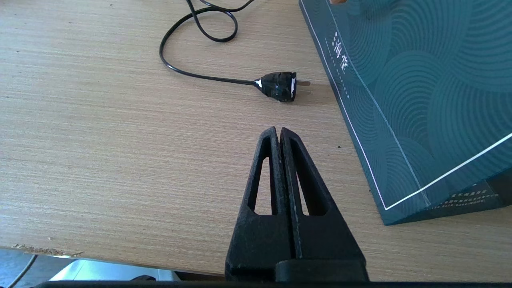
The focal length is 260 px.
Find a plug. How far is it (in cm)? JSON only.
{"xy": [278, 83], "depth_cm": 25.7}
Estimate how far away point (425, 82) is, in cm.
15.3
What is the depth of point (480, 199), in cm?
20.2
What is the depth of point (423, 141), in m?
0.160
